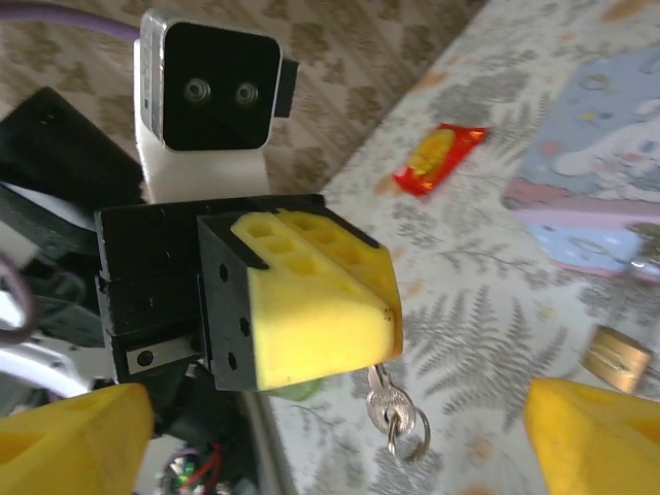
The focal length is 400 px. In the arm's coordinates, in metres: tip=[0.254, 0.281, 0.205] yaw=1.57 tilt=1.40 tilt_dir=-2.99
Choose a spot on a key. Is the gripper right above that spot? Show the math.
Key: pixel (384, 394)
Where the gripper would land: (391, 433)
Gap right in the image ≈ 0.001 m
Gap up in the image ≈ 0.009 m
Image right, in the arm's axes = (cos(yaw), sin(yaw)) = (cos(1.57), sin(1.57)) = (0.001, 1.000)
Image up, in the arm's axes = (-sin(yaw), cos(yaw)) = (-1.000, 0.001)
Move = gap right × image right + gap up × image up = 0.001 × (0.001, 1.000) + 0.009 × (-1.000, 0.001) = (-0.009, 0.001) m
New position = tip + move = (0.254, 0.281) + (-0.009, 0.001) = (0.245, 0.282) m
Length of the move = √((-0.009)² + 0.001²) = 0.009 m
Lined up (within 0.02 m)? 0.009 < 0.02, so yes
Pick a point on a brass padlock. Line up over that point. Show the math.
Brass padlock: pixel (616, 357)
Where the gripper would land: (391, 433)
Gap right in the image ≈ 0.051 m
Gap up in the image ≈ 0.080 m
Image right, in the arm's axes = (cos(yaw), sin(yaw)) = (cos(1.57), sin(1.57)) = (0.001, 1.000)
Image up, in the arm's axes = (-sin(yaw), cos(yaw)) = (-1.000, 0.001)
Move = gap right × image right + gap up × image up = 0.051 × (0.001, 1.000) + 0.080 × (-1.000, 0.001) = (-0.080, 0.051) m
New position = tip + move = (0.254, 0.281) + (-0.080, 0.051) = (0.174, 0.332) m
Length of the move = √((-0.080)² + 0.051²) = 0.095 m
Lined up already (within 0.02 m)? 0.095 ≥ 0.02, so no
